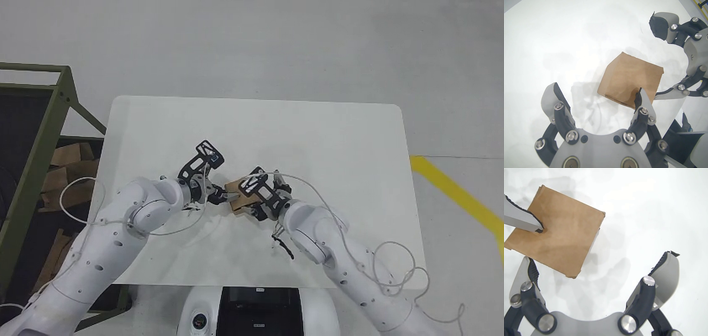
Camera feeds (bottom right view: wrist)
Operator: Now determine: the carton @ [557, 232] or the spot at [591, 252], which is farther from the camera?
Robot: The spot at [591, 252] is deeper.
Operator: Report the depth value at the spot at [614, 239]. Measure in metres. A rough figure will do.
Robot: The spot at [614, 239] sits about 0.21 metres away.
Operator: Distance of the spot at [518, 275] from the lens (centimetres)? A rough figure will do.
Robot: Close to 8 centimetres.
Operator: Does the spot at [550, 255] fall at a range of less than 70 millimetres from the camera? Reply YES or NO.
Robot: NO
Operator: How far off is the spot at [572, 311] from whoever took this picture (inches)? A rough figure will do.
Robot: Around 8 inches.
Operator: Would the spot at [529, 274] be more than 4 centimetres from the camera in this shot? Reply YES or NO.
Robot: YES
